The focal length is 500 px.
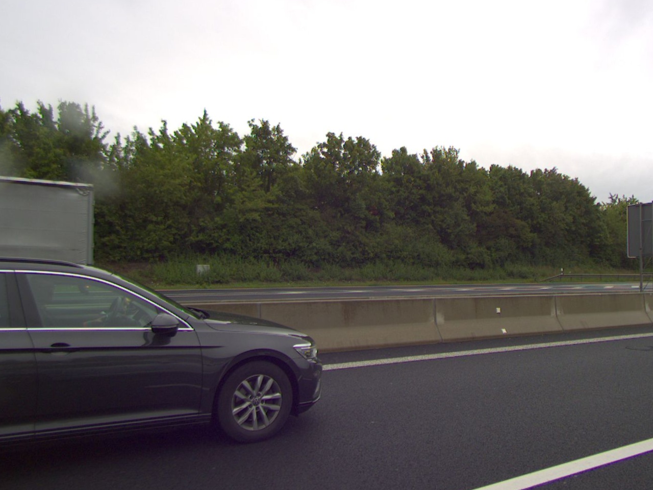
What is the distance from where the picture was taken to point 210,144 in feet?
122

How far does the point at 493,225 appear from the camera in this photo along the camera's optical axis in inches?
2052

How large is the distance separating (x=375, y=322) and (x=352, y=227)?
32505mm

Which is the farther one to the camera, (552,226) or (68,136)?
(552,226)

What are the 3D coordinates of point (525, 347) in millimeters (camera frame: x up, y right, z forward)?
(-1689, 3401, 8433)

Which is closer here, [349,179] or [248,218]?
[248,218]

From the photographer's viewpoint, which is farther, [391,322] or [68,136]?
[68,136]

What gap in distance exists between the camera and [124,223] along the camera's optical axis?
18.0 m

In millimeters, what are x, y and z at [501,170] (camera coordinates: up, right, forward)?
(7959, 19480, 55458)

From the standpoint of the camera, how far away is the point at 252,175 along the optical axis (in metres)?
35.7

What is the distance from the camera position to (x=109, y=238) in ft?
58.5

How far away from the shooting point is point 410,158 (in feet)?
162

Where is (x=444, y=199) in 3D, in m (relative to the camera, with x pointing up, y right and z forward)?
(4.31, 11.80, 49.75)

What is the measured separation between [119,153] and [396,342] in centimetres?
2695

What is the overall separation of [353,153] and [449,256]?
13056 mm

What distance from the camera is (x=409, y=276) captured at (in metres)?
41.8

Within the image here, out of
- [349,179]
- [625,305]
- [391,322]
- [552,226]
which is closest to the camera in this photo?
[391,322]

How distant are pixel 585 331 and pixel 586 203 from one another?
5928 cm

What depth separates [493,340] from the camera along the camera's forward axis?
8980 mm

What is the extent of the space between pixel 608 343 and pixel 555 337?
36.8 inches

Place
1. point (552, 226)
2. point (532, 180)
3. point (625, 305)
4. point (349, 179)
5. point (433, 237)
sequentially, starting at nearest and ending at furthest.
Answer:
point (625, 305) < point (349, 179) < point (433, 237) < point (552, 226) < point (532, 180)

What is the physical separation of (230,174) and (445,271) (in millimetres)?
20536

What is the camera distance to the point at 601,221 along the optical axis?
63.1 meters
